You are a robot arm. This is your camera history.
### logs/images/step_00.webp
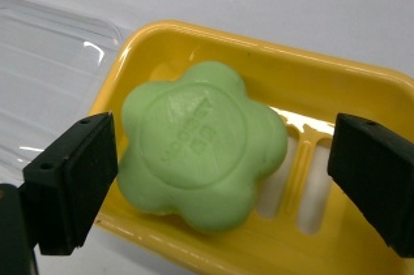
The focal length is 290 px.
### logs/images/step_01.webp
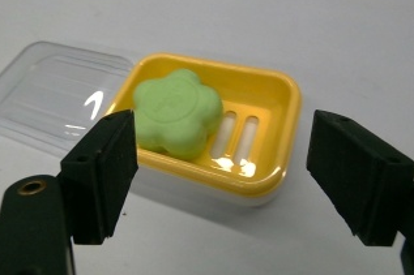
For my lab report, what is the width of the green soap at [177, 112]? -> About 2.4 inches
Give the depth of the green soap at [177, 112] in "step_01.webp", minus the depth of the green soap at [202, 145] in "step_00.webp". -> 3.4 inches
